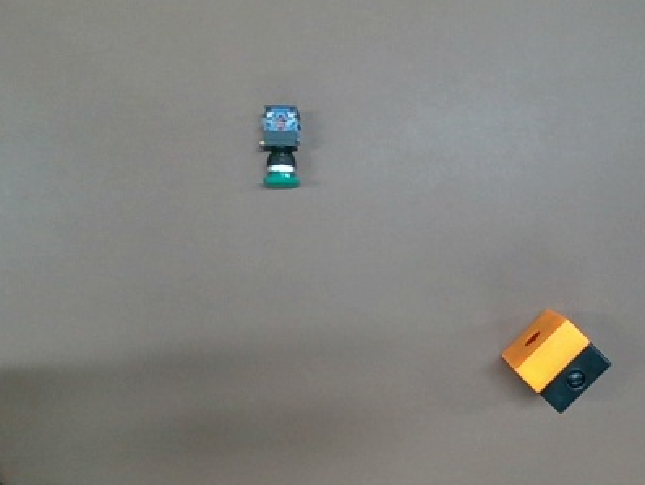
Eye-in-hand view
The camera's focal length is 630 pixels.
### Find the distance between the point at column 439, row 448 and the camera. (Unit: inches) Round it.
27

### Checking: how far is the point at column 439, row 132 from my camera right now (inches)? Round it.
26

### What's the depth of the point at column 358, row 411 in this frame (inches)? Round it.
27

